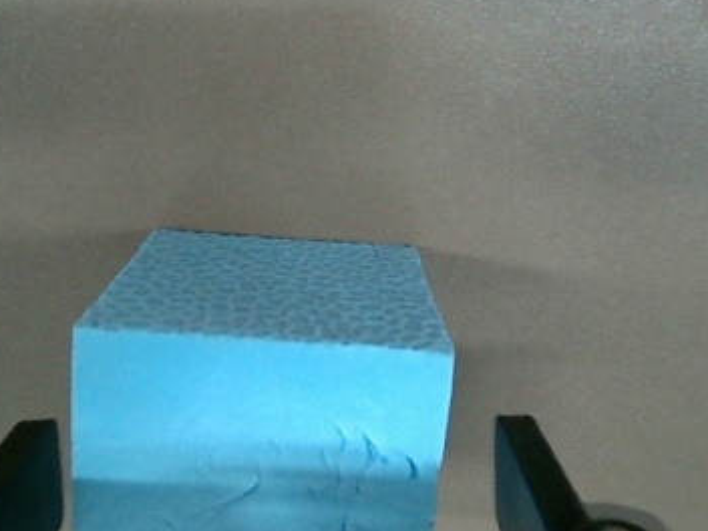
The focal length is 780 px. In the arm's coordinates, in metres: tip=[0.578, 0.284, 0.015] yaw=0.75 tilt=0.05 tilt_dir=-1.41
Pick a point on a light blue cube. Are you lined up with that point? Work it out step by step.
Light blue cube: at (264, 471)
Going straight down, the gripper lands at: (277, 435)
Gap right in the picture ≈ 0.002 m
Gap up in the picture ≈ 0.016 m (measured in the arm's xy plane; from this camera angle, the point appears below the landing spot)
Picture right, in the arm's axes = (cos(yaw), sin(yaw)) = (cos(0.75), sin(0.75)) = (0.732, 0.682)
Picture up, in the arm's axes = (-sin(yaw), cos(yaw)) = (-0.682, 0.732)
Move = gap right × picture right + gap up × picture up = 0.002 × (0.732, 0.682) + 0.016 × (-0.682, 0.732) = (-0.009, 0.013) m
Target = tip + move = (0.578, 0.284) + (-0.009, 0.013) = (0.569, 0.297) m
Length of the move = √((-0.009)² + 0.013²) = 0.016 m
Lined up (within 0.02 m)? 0.016 < 0.02, so yes
